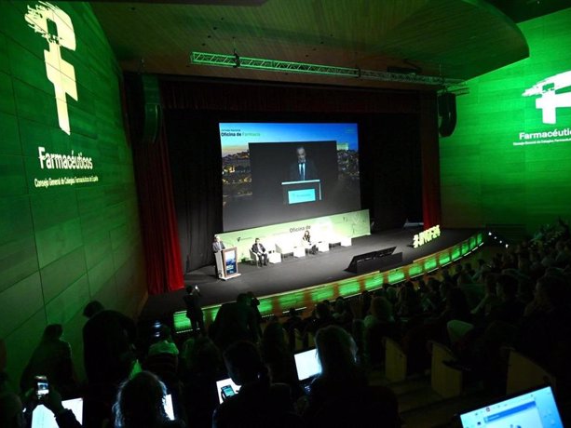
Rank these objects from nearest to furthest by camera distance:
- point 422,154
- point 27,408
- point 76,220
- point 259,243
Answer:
point 27,408, point 76,220, point 259,243, point 422,154

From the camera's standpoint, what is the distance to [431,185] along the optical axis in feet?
43.7

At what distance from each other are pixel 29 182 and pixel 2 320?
3.56ft

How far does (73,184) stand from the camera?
4.12 m

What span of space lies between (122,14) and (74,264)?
3.34 meters

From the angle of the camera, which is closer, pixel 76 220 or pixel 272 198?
pixel 76 220

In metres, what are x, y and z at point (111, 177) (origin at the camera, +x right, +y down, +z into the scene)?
(-2.52, -0.53, 5.84)

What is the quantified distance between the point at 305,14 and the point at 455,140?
8923mm

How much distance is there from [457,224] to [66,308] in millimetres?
12340

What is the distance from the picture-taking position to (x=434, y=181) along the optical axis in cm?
1340

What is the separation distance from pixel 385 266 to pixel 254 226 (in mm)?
3495

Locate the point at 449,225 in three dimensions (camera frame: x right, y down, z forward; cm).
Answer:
(553, 39, 1345)

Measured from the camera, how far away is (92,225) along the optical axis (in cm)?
466

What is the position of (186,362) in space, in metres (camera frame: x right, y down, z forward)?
(-0.78, 1.18, 3.18)

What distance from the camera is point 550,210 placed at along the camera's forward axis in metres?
11.5

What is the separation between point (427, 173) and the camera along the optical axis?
43.7 ft

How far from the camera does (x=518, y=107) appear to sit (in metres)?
11.7

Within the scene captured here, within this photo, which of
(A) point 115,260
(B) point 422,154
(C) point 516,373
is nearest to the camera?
(C) point 516,373

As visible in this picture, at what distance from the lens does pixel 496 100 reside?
1199 cm

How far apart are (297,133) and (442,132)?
163 inches

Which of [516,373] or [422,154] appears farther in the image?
[422,154]

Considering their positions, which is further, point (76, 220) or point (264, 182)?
point (264, 182)

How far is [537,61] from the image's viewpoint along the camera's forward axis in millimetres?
11136
